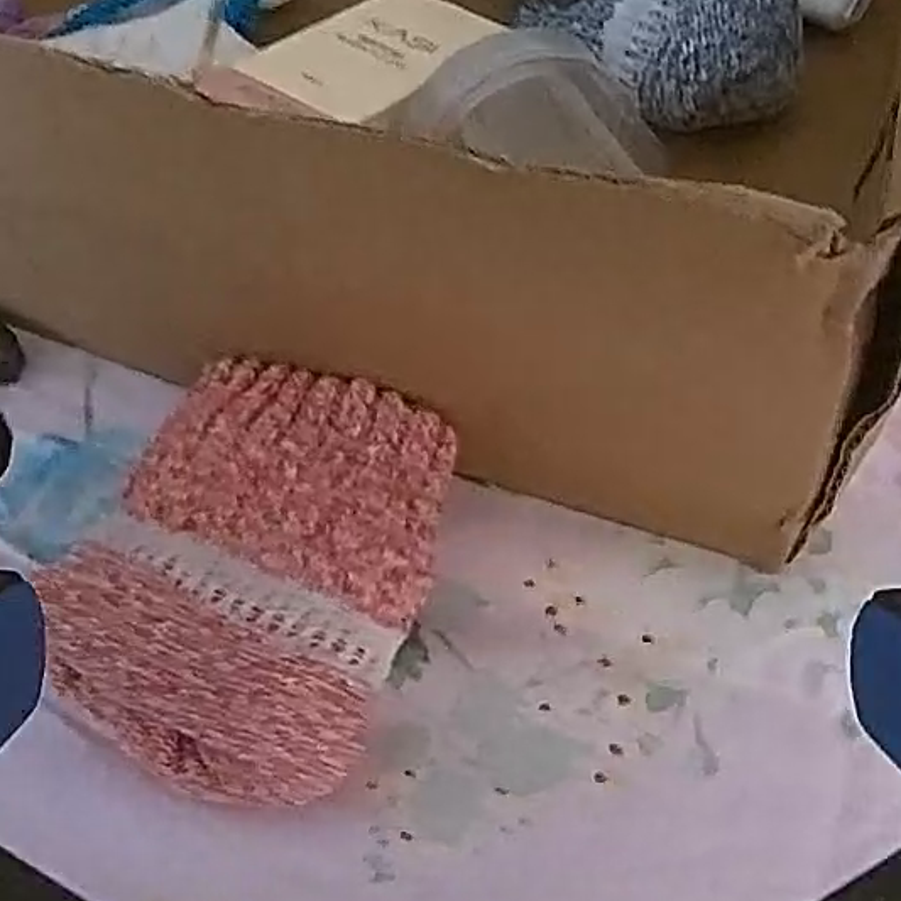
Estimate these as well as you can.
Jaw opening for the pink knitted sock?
Around 2.4 inches
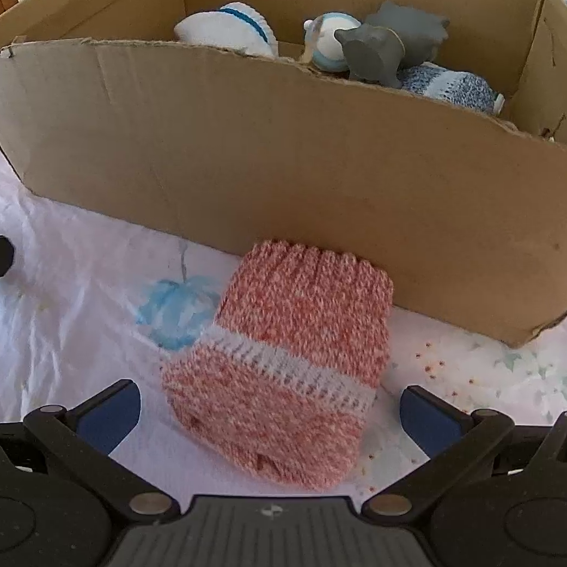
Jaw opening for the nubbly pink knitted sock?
Around 2.4 inches
